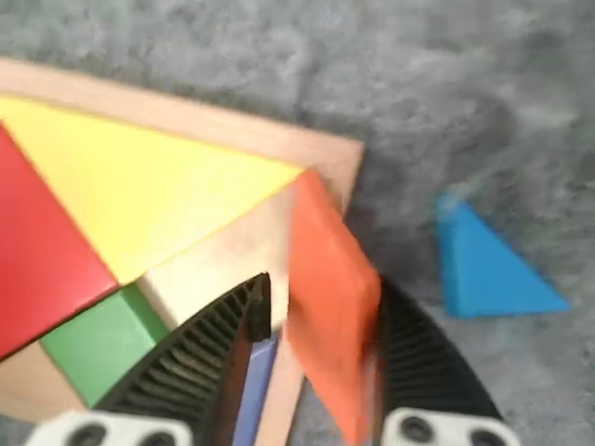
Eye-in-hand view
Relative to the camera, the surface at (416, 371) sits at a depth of 0.088 metres.
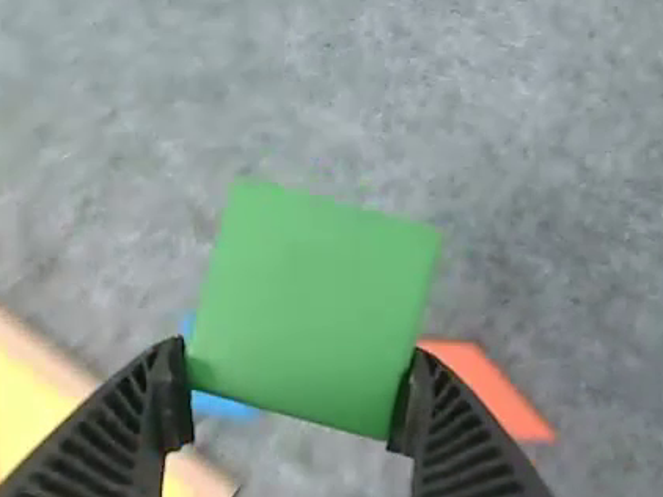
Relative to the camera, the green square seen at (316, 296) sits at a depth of 0.117 metres.
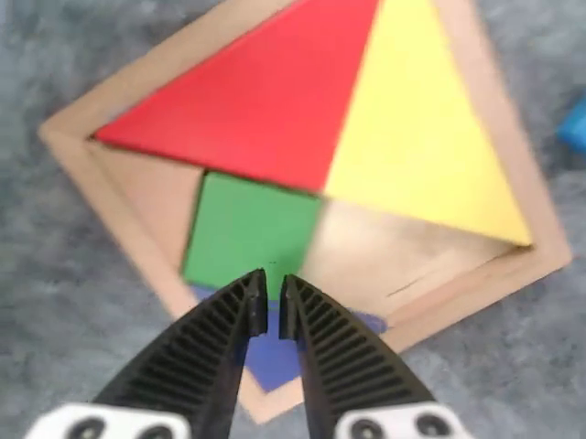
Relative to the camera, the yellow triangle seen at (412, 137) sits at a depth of 0.123 metres.
